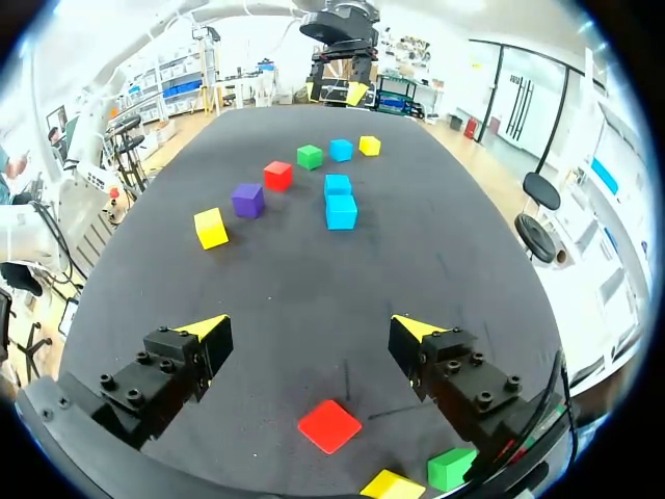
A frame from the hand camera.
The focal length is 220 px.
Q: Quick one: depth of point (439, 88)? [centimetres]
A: approx. 328.2 cm
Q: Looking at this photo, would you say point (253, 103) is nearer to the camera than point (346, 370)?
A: nope
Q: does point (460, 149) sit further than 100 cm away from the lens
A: yep
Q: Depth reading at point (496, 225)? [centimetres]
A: approx. 29.1 cm
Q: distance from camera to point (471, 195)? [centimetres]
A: approx. 34.1 cm
